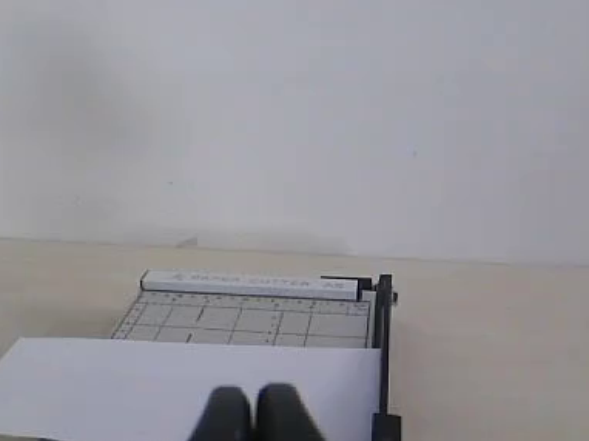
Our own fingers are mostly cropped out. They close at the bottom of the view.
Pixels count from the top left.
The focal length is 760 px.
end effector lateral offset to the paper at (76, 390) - 105 mm left
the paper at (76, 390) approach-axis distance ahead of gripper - 297 mm
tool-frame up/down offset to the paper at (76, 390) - 175 mm down
